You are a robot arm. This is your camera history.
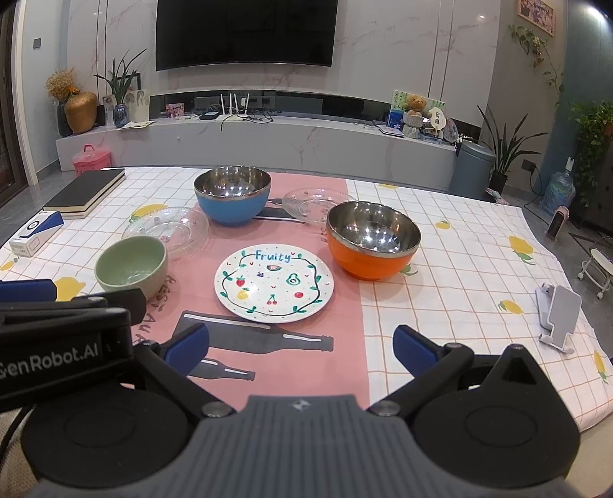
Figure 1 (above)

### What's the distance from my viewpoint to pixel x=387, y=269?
~33.8 centimetres

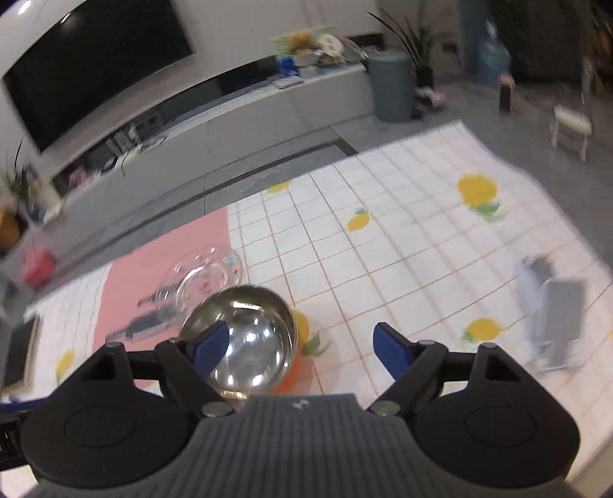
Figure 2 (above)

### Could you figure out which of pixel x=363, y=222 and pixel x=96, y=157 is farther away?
pixel x=96, y=157

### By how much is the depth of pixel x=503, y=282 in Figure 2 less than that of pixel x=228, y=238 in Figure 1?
15.4 centimetres

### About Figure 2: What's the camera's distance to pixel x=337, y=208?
~43.3 centimetres

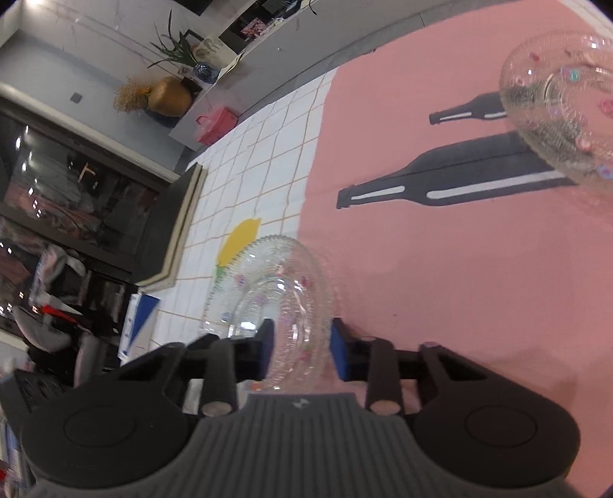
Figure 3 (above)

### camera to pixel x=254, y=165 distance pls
~32.4 centimetres

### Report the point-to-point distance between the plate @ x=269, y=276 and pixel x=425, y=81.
~19.4 centimetres

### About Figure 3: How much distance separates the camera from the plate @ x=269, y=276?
~19.4 centimetres

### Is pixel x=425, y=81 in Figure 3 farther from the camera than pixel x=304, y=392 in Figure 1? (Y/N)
N

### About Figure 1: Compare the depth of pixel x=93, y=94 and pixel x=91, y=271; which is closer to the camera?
pixel x=91, y=271

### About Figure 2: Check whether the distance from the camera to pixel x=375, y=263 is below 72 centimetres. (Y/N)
Y

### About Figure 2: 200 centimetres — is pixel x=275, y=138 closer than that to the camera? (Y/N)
Y

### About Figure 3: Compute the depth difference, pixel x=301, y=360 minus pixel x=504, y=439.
~11.4 centimetres

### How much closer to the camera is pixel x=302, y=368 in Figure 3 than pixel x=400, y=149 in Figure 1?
145.7 centimetres

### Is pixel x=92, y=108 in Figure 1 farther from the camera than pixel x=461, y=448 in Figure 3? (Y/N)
Y

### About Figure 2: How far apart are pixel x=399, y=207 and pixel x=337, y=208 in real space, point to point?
~9.3 centimetres

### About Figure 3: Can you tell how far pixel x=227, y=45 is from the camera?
~142.5 centimetres

